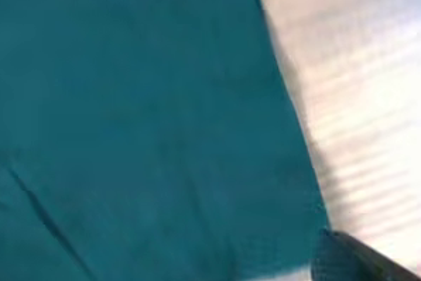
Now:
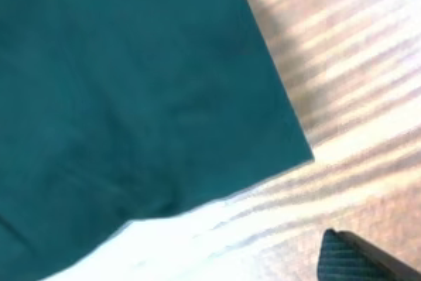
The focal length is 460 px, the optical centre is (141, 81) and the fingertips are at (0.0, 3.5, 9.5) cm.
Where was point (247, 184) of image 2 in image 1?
[290, 271]
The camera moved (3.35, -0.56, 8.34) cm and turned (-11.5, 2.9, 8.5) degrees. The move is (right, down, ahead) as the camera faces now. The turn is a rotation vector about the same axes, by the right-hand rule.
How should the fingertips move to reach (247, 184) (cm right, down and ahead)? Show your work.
Same point in image 1: (290, 271)
Lens distortion: small
With the camera's turn undone = (290, 271) rotated by (11.5, -2.9, -8.5) degrees = (275, 148)
Shift in y = 148 - 184 = -36 px
Pixels from centre = 148 - 81 = 67 px
Depth = (focal length * move down - pixels from centre * move ahead) / shift = (460 * (-0.56) - 67 * 8.34) / (-36) = (-257.6 - 558.78) / (-36) = -816.38 / (-36) = 22.7 cm
Right of the camera = (x - centre x) * depth / focal length = (247 - 141) * 22.7 / 460 = 5.2 cm
Down from the camera = (y - centre y) * depth / focal length = (184 - 81) * 22.7 / 460 = 5.1 cm
From the fingertips = (right, down, depth) - fingertips = (5.2, 5.1, 22.7) - (0.0, 3.5, 9.5) = (5.2, 1.6, 13.2) cm
Between the fingers? no
